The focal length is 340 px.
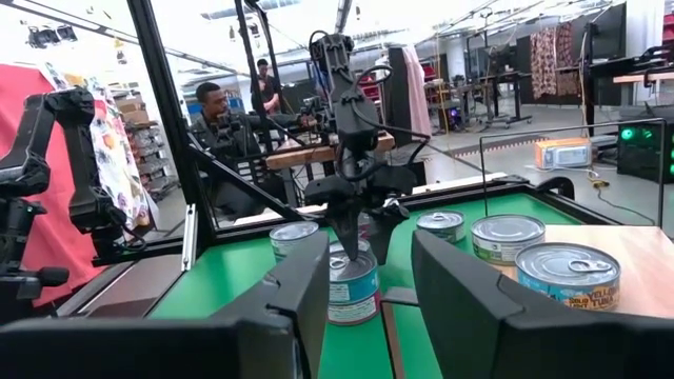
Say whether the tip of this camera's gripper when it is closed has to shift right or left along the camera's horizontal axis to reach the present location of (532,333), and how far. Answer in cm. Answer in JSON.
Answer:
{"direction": "right", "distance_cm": 1.9}

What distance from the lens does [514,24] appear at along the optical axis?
4.718m

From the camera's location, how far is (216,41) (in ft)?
15.276

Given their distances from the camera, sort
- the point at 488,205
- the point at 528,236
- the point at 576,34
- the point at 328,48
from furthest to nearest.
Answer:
the point at 576,34, the point at 488,205, the point at 328,48, the point at 528,236

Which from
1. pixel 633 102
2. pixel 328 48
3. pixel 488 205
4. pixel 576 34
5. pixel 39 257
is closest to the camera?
pixel 328 48

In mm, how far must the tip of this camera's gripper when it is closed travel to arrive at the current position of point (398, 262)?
471

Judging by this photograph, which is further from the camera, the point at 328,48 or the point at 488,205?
the point at 488,205

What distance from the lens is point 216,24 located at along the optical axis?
4606 mm

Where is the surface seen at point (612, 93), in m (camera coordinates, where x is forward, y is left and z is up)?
(3.620, -2.949, 1.016)

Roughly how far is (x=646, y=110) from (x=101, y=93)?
5594mm

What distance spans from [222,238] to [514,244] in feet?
2.064

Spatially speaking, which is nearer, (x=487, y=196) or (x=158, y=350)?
(x=158, y=350)

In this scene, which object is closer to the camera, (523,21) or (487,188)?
(487,188)

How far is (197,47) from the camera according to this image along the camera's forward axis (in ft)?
15.059

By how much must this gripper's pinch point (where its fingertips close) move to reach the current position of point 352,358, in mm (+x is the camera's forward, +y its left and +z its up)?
(261, -8, -165)

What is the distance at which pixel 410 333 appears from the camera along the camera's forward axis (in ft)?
1.287

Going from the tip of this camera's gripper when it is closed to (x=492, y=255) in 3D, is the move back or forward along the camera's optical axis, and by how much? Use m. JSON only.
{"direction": "forward", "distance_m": 0.299}

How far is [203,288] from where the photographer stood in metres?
0.596

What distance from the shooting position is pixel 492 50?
4.761 m

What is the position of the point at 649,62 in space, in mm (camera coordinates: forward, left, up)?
(3281, -3019, 1211)

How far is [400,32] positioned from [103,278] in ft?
15.198

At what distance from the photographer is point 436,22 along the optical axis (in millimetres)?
4862

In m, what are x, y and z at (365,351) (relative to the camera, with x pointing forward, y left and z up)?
(0.376, -0.034, -0.179)

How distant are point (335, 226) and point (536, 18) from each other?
17.916ft

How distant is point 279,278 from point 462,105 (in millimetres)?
5483

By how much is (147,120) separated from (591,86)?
5617mm

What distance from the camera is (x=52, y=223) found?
2.544 m
